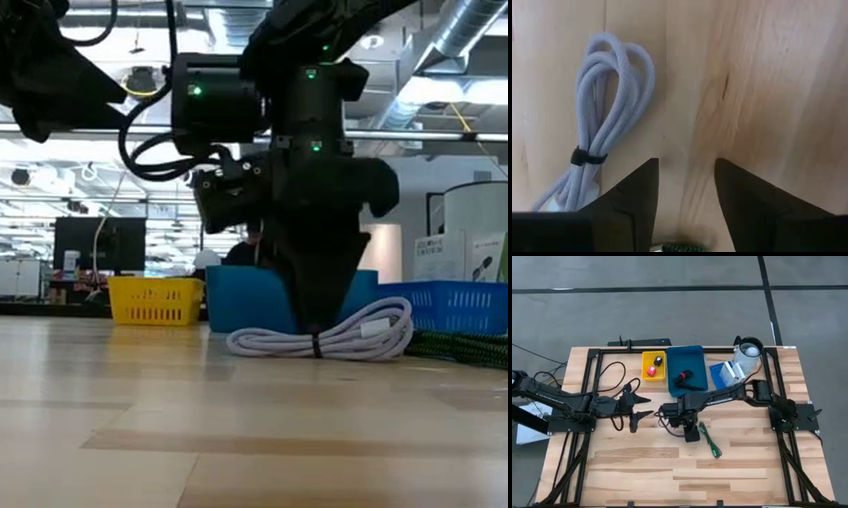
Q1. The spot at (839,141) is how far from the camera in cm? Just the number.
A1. 8.4

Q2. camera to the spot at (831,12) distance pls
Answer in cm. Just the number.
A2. 7.0

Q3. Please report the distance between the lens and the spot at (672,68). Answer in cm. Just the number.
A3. 8.1

